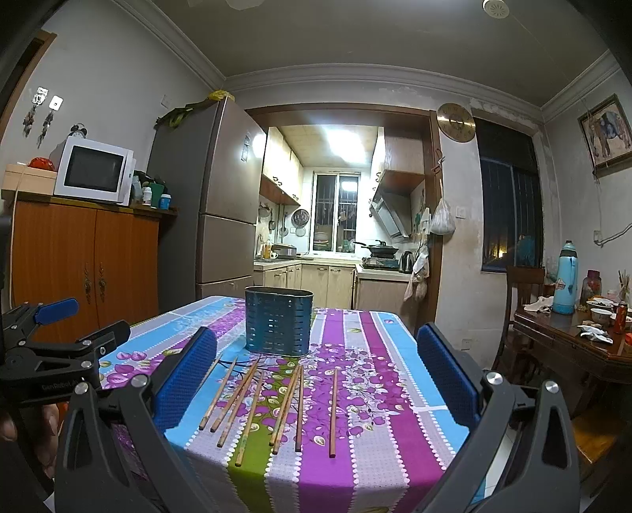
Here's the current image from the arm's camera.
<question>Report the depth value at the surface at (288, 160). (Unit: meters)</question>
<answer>3.000 m</answer>
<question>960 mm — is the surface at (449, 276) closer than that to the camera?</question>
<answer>no</answer>
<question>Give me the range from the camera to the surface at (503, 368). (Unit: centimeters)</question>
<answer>138.4 cm</answer>
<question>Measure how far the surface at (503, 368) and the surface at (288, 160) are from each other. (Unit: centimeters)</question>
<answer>332.7 cm</answer>
